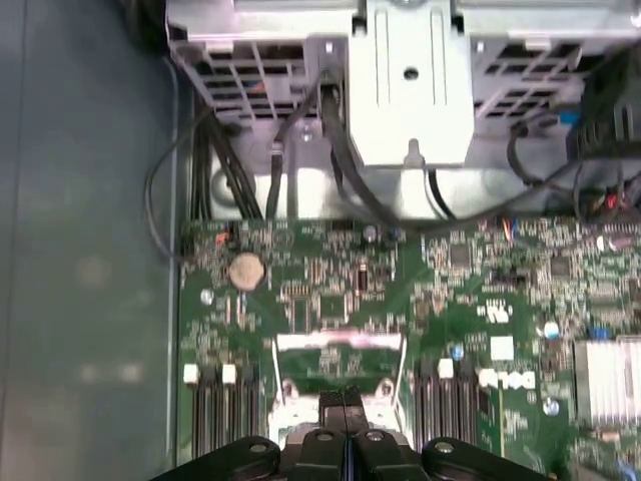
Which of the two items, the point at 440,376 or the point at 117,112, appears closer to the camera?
the point at 117,112

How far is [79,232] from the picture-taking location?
0.464 ft

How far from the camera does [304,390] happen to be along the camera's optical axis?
0.219m

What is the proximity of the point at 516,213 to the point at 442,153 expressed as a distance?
0.361 feet

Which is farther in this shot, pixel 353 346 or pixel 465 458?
pixel 353 346

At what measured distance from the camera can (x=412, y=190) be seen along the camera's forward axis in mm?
247

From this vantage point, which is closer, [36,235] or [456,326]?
[36,235]

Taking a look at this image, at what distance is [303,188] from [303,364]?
10.5 centimetres

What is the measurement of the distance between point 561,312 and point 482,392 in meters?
0.068

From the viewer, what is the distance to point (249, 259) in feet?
0.739

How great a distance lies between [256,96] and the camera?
0.213 meters

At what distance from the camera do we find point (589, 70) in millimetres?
185

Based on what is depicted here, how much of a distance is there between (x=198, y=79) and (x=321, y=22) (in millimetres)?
69

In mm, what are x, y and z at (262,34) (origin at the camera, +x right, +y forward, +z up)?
(-23, 160, 85)

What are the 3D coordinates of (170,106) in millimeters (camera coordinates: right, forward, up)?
(-84, 224, 78)

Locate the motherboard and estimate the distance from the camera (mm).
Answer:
[331,281], 230 mm

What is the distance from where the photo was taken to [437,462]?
9.9 centimetres

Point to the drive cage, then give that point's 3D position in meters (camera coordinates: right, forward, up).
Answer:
[410,80], at (0.036, 0.155, 0.064)

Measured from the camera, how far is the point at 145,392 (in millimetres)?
191
